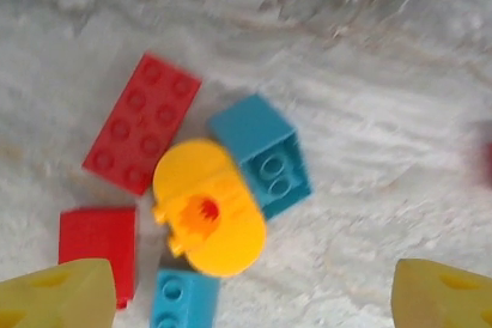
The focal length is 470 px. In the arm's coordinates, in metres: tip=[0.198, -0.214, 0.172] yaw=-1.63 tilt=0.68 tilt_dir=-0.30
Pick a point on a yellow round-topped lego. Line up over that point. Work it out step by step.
Yellow round-topped lego: pixel (205, 200)
Spot straight below the gripper: (202, 243)
Gap right in the picture ~ 0.001 m
Gap up in the picture ~ 0.019 m
Picture right, in the arm's axes = (cos(yaw), sin(yaw)) = (cos(-1.63), sin(-1.63)) = (-0.059, -0.998)
Picture up, in the arm's axes = (-sin(yaw), cos(yaw)) = (0.998, -0.059)
Move = gap right * picture right + gap up * picture up = 0.001 * (-0.059, -0.998) + 0.019 * (0.998, -0.059) = (0.019, -0.002) m
New position = tip + move = (0.198, -0.214) + (0.019, -0.002) = (0.217, -0.216) m
Distance to move = sqrt(0.019**2 + (-0.002)**2) = 0.019 m
Lined up before the move (within 0.02 m)? 0.019 < 0.02, so yes
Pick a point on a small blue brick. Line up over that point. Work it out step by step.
Small blue brick: pixel (257, 137)
Spot straight below the gripper: (202, 243)
Gap right in the picture ~ 0.024 m
Gap up in the picture ~ 0.049 m
Picture right, in the arm's axes = (cos(yaw), sin(yaw)) = (cos(-1.63), sin(-1.63)) = (-0.059, -0.998)
Picture up, in the arm's axes = (-sin(yaw), cos(yaw)) = (0.998, -0.059)
Move = gap right * picture right + gap up * picture up = 0.024 * (-0.059, -0.998) + 0.049 * (0.998, -0.059) = (0.047, -0.027) m
New position = tip + move = (0.198, -0.214) + (0.047, -0.027) = (0.245, -0.241) m
Distance to move = sqrt(0.047**2 + (-0.027)**2) = 0.054 m
Lined up before the move (within 0.02 m)? 0.054 >= 0.02, so no
